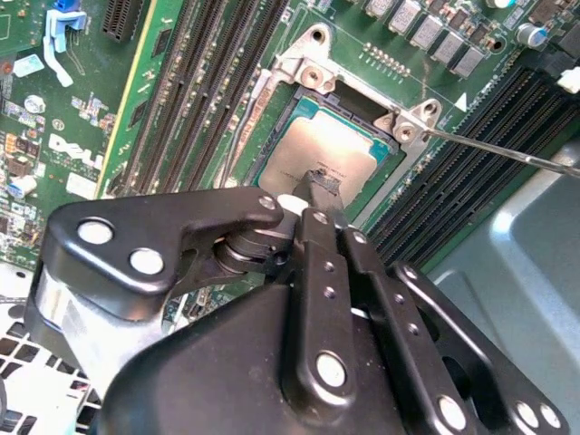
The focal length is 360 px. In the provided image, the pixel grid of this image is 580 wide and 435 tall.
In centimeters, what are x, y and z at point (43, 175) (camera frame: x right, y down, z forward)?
(-12.1, -2.0, 17.4)

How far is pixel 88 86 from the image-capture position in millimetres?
149

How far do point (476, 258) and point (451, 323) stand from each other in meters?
0.090

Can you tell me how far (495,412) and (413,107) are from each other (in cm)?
11.4

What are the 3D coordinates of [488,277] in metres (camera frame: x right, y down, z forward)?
(0.094, 0.030, 0.169)

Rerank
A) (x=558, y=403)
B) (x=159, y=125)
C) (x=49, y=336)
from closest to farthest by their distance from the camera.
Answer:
(x=49, y=336) < (x=558, y=403) < (x=159, y=125)

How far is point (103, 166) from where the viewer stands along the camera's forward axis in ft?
0.438

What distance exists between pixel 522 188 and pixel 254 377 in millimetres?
169

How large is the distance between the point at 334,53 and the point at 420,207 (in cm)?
8.4

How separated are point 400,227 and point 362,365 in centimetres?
11.8

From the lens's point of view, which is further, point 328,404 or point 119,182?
point 119,182

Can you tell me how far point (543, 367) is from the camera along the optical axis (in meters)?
0.130

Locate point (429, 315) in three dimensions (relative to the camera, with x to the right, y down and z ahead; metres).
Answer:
(0.043, 0.031, 0.109)

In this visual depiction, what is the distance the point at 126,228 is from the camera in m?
0.074

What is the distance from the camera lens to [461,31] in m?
0.134

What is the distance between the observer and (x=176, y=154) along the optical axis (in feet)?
0.532

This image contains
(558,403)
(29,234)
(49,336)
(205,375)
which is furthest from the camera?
(29,234)

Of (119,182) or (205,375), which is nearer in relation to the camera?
(205,375)

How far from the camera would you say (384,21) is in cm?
13.1

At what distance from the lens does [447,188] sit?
0.554 ft

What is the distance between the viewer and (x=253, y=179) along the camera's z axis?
0.169m

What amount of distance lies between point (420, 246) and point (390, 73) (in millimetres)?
92

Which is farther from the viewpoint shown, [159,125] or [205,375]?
[159,125]
